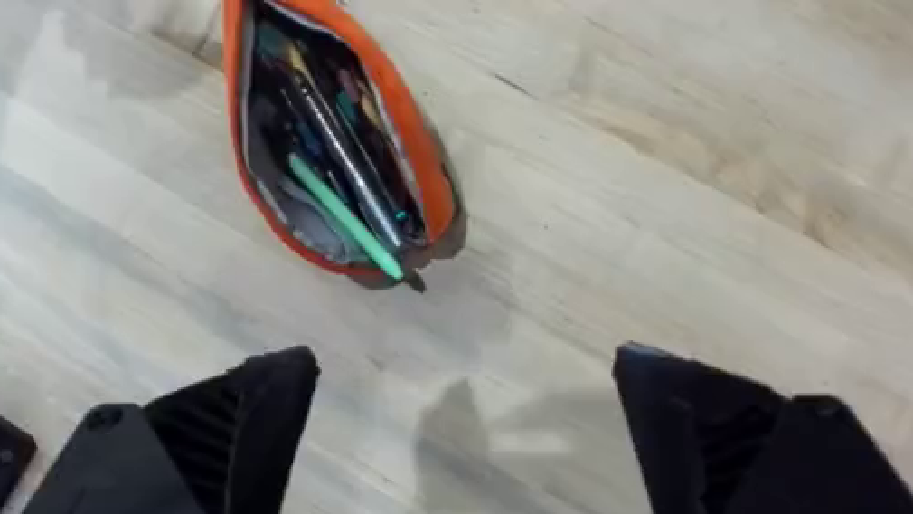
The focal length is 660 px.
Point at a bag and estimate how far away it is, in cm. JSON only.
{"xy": [331, 154], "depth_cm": 41.5}
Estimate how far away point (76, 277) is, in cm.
46.8
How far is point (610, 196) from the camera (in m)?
0.439
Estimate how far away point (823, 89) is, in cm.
43.3
